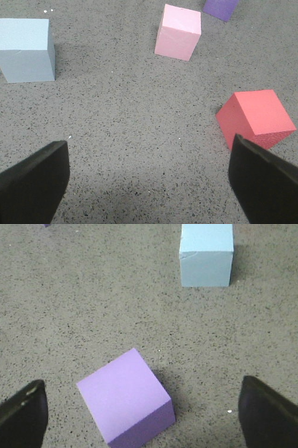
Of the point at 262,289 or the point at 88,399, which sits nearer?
the point at 88,399

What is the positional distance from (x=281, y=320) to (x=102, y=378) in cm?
21.3

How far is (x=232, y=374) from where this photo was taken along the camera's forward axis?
1.013ft

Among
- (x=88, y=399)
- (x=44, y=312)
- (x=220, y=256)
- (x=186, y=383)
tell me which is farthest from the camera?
(x=44, y=312)

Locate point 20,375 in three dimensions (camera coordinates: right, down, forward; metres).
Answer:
(-0.148, 0.046, 0.340)

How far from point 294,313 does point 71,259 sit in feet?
1.026

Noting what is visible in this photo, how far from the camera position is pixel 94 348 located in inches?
13.64

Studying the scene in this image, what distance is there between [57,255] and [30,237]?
0.076m

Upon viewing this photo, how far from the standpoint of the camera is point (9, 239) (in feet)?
1.587

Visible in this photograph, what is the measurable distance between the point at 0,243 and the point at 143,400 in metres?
0.398

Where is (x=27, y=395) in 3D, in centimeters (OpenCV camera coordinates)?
(-4.1, 2.0, 9.9)

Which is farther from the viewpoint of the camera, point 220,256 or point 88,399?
point 220,256

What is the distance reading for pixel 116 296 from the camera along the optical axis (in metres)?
0.386

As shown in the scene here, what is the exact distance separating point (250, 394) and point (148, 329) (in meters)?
0.248

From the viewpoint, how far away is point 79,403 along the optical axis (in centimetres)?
31.2

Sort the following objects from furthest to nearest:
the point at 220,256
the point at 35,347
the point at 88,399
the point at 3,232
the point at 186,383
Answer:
the point at 3,232 → the point at 35,347 → the point at 220,256 → the point at 186,383 → the point at 88,399

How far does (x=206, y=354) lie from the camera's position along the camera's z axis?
0.324 metres

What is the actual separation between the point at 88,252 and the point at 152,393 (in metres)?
0.278

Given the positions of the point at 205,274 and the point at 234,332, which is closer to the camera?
the point at 234,332

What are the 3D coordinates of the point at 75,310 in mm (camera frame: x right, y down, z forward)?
(-96, -34, 382)

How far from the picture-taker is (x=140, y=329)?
0.353 meters

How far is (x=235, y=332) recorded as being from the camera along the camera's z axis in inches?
13.16

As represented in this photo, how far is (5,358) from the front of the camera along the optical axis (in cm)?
35.6
